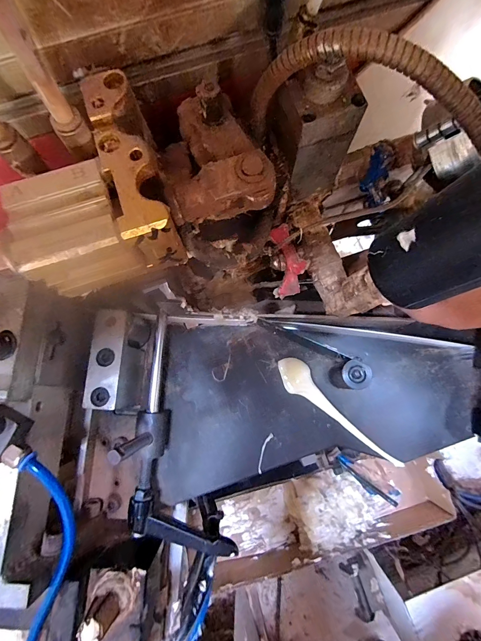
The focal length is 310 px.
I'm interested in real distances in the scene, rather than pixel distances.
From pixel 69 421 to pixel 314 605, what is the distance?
1.783ft

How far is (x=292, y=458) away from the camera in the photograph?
285 mm

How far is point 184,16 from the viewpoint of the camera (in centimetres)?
15.3

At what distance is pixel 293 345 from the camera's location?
30.0 cm

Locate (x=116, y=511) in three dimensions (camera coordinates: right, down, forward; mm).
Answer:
(-108, 166, 264)

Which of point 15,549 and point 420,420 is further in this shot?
point 420,420

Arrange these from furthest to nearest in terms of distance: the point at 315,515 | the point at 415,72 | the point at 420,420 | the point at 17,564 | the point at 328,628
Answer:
the point at 328,628 > the point at 315,515 > the point at 420,420 > the point at 17,564 > the point at 415,72

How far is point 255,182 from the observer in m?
0.152

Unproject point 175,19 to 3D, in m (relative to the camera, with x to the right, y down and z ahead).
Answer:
(-0.032, -0.151, 0.153)

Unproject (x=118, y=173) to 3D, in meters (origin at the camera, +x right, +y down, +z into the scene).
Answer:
(-0.056, -0.067, 0.139)

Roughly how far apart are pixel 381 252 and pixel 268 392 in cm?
17.8

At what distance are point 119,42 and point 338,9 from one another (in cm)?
12.8

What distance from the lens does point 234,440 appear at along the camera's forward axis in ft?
0.928

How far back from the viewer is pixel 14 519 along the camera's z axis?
0.608 feet

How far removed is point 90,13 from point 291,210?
0.484 feet

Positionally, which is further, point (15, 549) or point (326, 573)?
point (326, 573)

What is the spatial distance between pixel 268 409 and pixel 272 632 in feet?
1.588

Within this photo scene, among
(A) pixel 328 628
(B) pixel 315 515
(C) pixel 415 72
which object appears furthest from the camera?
(A) pixel 328 628

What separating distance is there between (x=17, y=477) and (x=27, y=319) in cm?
9.6

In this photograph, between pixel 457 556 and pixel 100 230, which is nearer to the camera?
pixel 100 230

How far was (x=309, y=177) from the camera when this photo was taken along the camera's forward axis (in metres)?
0.194

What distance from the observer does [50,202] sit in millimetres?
138

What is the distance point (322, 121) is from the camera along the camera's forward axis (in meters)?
0.152
